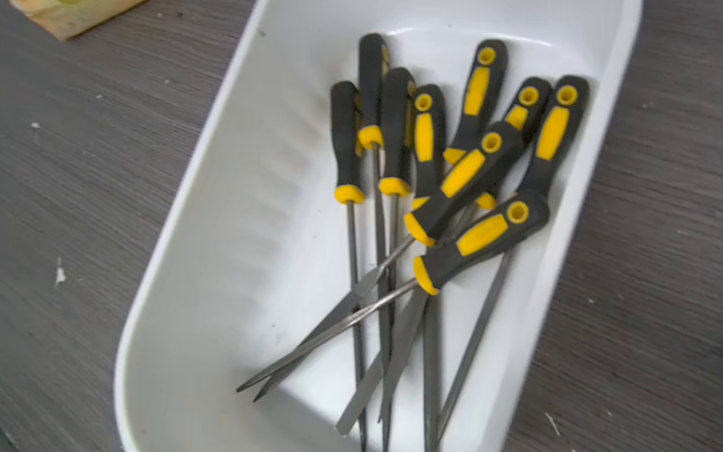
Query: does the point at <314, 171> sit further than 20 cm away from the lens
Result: yep
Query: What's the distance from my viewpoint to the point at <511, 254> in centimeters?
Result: 19.5 cm
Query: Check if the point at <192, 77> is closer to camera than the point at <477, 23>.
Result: nope
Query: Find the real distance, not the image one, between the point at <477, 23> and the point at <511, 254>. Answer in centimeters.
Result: 11.0 cm
